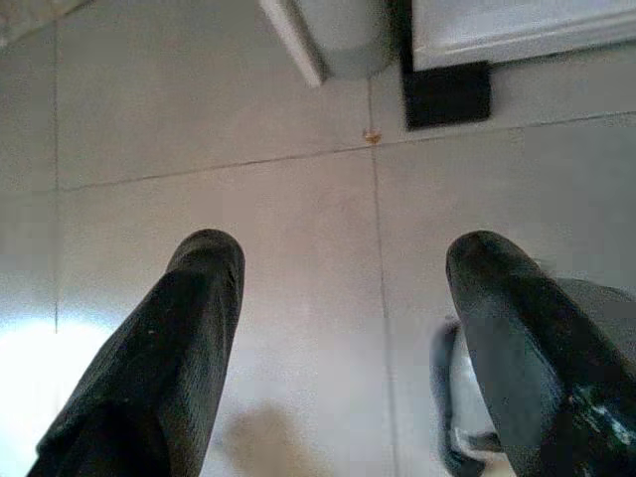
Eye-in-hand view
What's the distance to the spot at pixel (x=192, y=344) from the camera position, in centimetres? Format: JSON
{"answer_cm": 6.2}
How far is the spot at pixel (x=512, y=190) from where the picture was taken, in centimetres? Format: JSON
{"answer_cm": 57.8}
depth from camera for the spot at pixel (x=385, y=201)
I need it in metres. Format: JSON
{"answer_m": 0.615}
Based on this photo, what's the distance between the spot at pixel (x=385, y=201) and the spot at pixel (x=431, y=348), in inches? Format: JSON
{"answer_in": 8.8}
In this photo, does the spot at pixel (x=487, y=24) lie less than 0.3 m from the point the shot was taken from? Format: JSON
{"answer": false}
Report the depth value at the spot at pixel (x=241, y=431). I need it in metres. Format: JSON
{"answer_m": 0.631}
